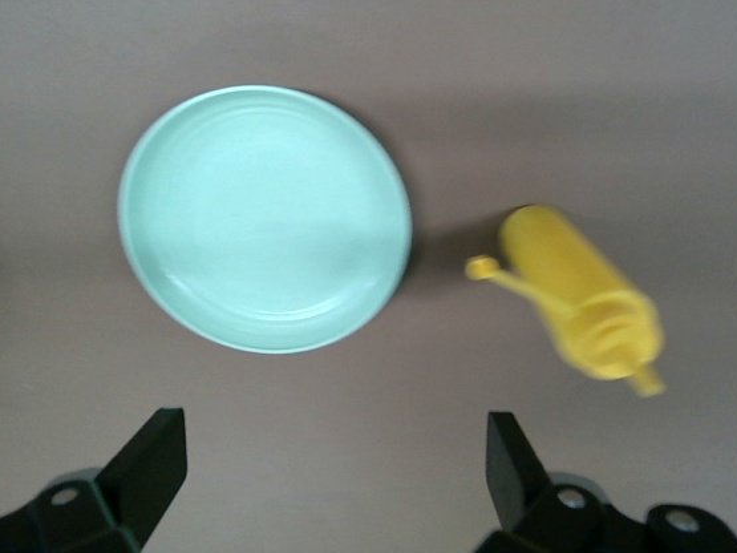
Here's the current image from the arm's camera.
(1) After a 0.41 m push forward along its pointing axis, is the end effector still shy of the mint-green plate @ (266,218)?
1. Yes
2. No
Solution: 2. No
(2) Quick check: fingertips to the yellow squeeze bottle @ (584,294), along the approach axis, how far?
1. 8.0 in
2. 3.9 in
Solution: 2. 3.9 in
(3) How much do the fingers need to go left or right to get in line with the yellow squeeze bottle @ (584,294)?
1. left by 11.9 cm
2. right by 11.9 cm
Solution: 2. right by 11.9 cm
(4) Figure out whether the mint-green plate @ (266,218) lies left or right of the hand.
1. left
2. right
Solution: 1. left
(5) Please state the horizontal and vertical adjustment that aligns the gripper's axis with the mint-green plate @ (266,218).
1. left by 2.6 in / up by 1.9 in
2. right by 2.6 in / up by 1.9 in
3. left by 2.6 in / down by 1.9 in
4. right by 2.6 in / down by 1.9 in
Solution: 1. left by 2.6 in / up by 1.9 in
